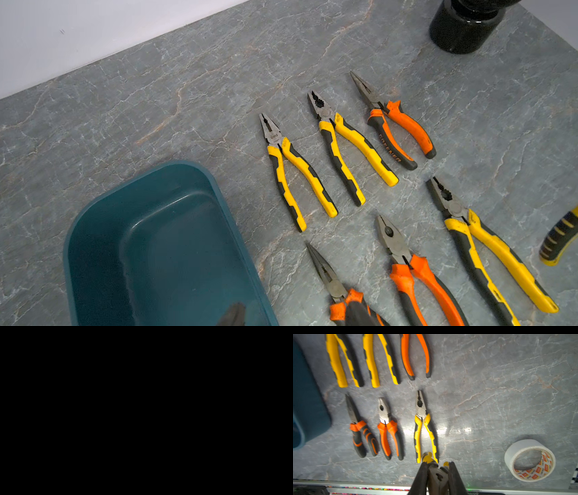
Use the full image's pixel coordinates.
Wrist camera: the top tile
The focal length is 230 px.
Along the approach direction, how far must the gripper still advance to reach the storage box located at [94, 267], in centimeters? Estimated 12.4 centimeters.
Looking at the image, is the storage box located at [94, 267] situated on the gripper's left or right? Pretty sure it's left.
